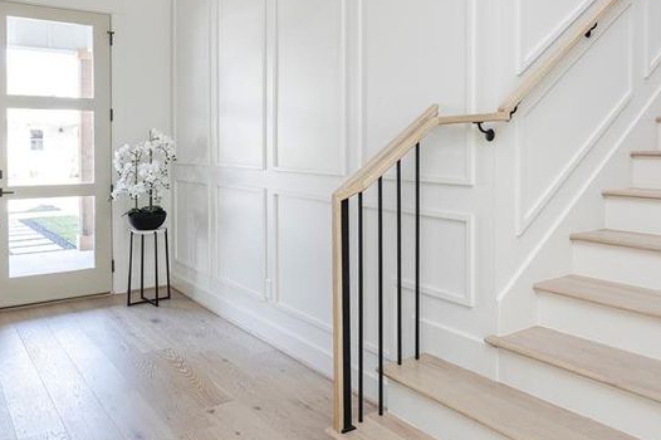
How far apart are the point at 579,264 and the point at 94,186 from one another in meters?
3.85

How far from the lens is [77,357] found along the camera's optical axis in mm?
3674

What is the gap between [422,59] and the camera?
2.47 m

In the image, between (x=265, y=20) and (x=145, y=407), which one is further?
(x=265, y=20)

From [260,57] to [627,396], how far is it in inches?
113

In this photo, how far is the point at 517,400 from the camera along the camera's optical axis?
2047 mm

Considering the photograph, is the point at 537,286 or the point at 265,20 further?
the point at 265,20

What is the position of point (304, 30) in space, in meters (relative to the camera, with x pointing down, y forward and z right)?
(-1.06, 3.30, -0.14)

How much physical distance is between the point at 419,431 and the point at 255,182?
6.99 ft

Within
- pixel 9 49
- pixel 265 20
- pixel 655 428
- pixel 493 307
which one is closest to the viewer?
pixel 655 428

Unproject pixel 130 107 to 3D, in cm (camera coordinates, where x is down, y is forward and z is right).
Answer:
(-92, 499, -160)

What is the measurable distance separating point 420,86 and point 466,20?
0.36 m

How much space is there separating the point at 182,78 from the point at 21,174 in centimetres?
135

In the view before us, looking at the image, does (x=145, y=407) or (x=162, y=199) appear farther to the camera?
(x=162, y=199)

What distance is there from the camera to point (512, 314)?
2.23 metres

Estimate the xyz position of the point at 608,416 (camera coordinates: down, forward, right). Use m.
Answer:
(0.60, 1.83, 0.85)

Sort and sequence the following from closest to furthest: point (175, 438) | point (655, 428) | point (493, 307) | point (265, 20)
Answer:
point (655, 428) < point (493, 307) < point (175, 438) < point (265, 20)

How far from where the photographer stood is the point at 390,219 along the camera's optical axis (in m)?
2.71

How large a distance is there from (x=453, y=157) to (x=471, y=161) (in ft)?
0.36

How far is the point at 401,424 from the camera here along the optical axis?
7.49ft

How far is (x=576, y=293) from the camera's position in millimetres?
2151

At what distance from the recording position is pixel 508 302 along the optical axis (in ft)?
7.28

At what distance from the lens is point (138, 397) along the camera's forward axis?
3.09 metres
